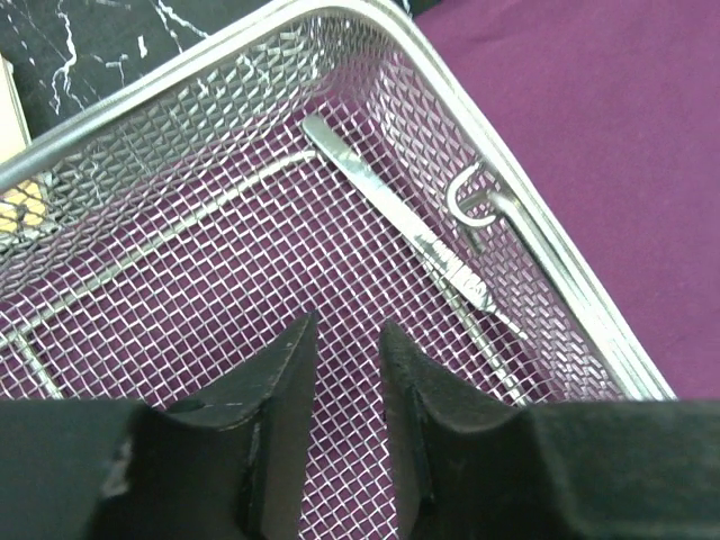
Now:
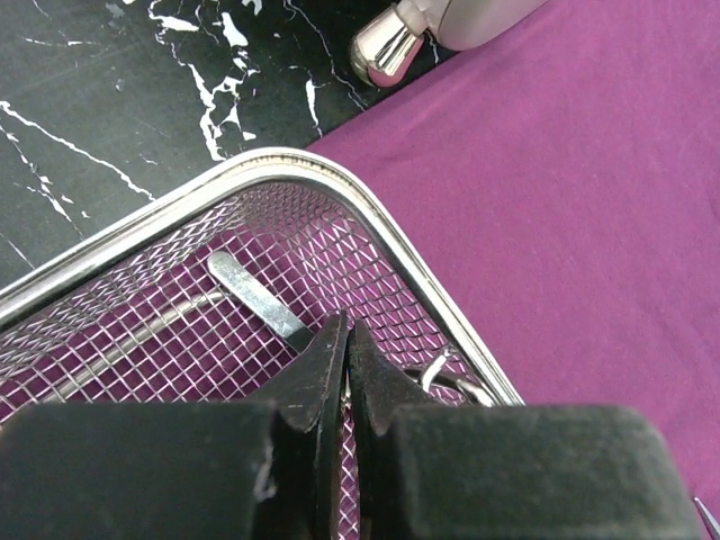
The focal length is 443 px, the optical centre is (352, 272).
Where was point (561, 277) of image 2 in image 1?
[677, 164]
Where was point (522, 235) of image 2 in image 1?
[628, 117]
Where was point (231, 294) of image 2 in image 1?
[321, 152]
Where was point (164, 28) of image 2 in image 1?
out of view
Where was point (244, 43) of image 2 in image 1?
out of view
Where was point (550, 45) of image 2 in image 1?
out of view
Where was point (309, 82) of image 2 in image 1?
out of view
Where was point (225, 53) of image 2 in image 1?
out of view
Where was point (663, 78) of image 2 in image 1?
out of view
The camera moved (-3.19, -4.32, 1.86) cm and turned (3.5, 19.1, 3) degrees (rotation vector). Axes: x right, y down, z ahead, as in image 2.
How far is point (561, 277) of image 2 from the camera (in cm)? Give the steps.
Match in image 1: (677, 164)
Lens distortion: small
Corrected for the turn = (677, 164) rotated by (-3.5, -19.1, -3) degrees = (482, 196)
Parallax in y = 196 − 277 = -81 px
Pixels from centre = 196 − 272 = -76 px
Depth = (focal length × move down − pixels from centre × move ahead) ÷ parallax = (443 × (-4.32) − (-76) × 1.86) ÷ (-81) = (-1913.76 − (-141.36)) ÷ (-81) = -1772.4 ÷ (-81) = 21.9 cm
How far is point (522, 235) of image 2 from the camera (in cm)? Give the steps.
Match in image 1: (628, 117)
Lens distortion: small
Corrected for the turn = (628, 117) rotated by (-3.5, -19.1, -3) degrees = (444, 156)
Parallax in y = 156 − 235 = -79 px
Pixels from centre = 156 − 272 = -116 px
Depth = (focal length × move down − pixels from centre × move ahead) ÷ parallax = (443 × (-4.32) − (-116) × 1.86) ÷ (-79) = (-1913.76 − (-215.76)) ÷ (-79) = -1698 ÷ (-79) = 21.5 cm
